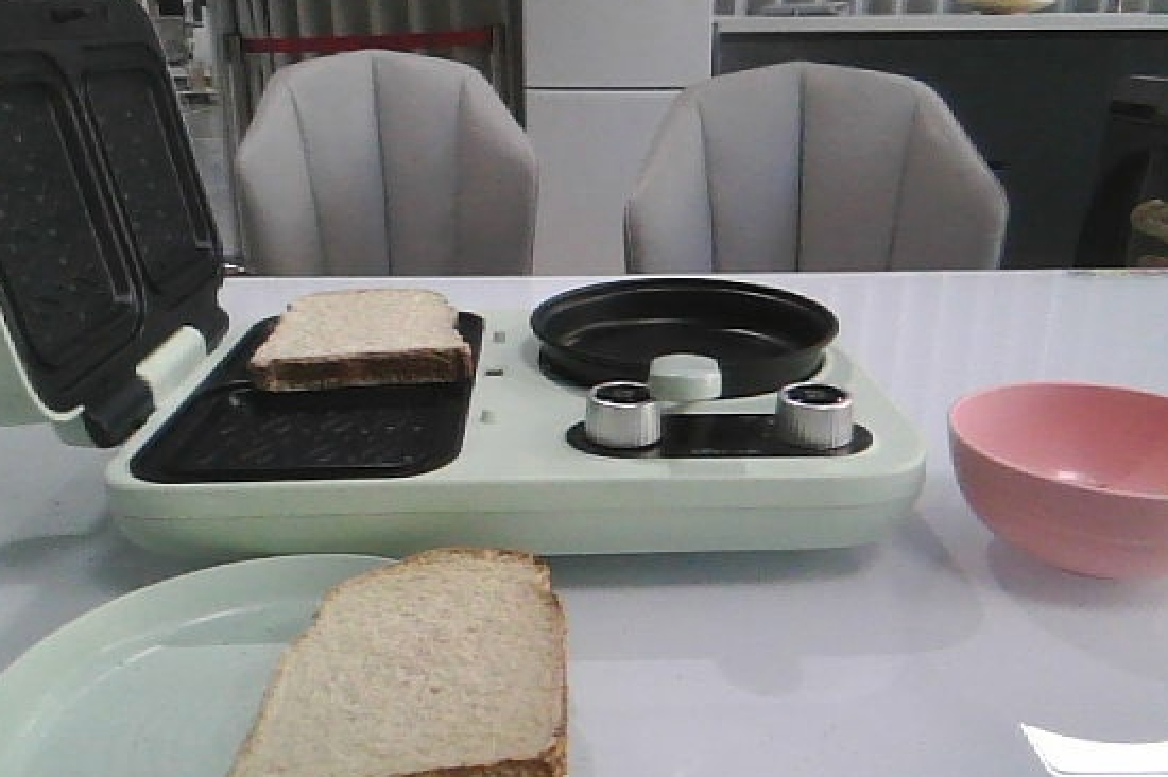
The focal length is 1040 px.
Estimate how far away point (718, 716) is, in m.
0.382
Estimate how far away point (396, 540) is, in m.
0.432
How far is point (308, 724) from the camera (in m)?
0.335
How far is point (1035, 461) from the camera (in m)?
0.527
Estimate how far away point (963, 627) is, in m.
0.433
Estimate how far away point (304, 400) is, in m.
0.522
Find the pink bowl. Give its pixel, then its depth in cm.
(1092, 478), 51.9 cm
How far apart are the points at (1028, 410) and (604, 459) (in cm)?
23.1
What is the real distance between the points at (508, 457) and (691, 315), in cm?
23.3
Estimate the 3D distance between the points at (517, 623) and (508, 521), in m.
0.071
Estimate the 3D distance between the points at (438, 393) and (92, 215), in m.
0.180
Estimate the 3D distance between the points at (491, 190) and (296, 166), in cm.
32.0
